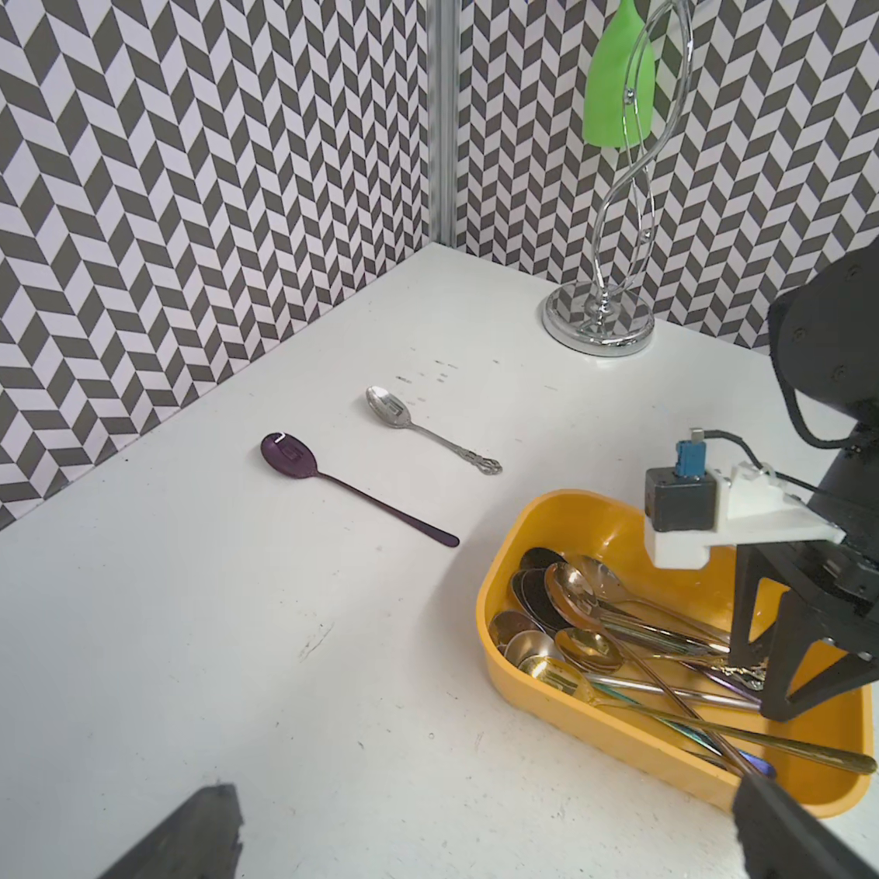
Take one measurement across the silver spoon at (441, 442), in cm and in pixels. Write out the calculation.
Physical span ≈ 15.8 cm
Edges: (366, 394), (491, 474)
Span in pixels = √((491 - 366)² + (474 - 394)²) = 148 px
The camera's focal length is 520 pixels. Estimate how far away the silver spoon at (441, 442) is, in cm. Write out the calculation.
Distance = focal length · physical span / span in pixels = 520 · 15.8 / 148 = 55.5 cm
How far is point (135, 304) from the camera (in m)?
0.490
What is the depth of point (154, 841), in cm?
7.5
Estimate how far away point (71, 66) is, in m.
0.387
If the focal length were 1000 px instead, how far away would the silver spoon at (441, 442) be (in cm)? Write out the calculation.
Distance = focal length · physical span / span in pixels = 1000 · 15.8 / 148 = 106.8 cm
